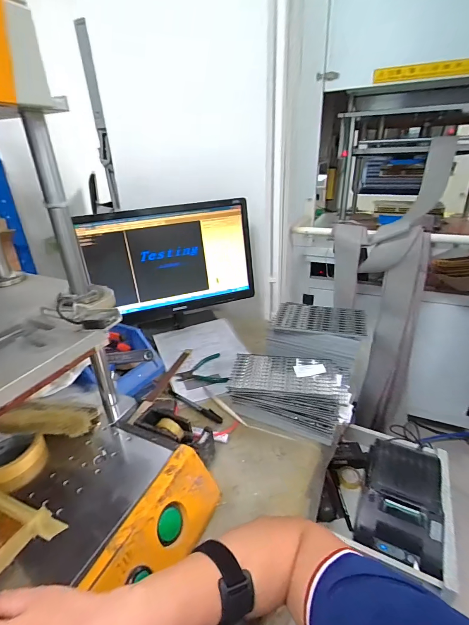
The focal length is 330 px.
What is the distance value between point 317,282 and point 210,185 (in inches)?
23.35

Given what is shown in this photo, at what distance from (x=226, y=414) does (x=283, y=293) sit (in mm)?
632

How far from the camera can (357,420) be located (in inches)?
52.40

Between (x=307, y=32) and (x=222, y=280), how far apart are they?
34.29 inches

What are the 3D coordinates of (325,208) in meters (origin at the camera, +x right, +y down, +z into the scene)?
(0.521, -0.595, 1.867)

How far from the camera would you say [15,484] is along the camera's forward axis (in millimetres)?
431

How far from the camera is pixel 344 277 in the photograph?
1044mm

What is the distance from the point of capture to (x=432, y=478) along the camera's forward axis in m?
0.61

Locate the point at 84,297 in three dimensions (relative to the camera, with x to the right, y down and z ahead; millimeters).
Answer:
(-213, -21, 461)

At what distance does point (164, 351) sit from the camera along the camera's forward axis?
2.700 ft

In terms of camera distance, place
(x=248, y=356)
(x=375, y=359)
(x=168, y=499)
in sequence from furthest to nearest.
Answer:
(x=375, y=359) > (x=248, y=356) > (x=168, y=499)

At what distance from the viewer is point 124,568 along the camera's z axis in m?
0.35

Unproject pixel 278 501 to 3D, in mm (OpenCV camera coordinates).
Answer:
(66, 281, 484)

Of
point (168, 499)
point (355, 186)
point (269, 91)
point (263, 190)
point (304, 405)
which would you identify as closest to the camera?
point (168, 499)

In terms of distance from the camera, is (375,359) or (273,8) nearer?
(273,8)

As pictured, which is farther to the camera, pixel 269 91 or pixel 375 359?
pixel 375 359

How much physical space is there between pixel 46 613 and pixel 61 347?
0.22 metres

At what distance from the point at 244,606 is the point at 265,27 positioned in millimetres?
1019

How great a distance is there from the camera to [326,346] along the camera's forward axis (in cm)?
65.9

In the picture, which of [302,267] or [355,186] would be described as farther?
[355,186]

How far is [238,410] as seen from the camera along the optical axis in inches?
25.04

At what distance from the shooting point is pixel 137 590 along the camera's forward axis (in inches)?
10.37

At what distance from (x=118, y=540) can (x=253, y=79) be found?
0.96 meters
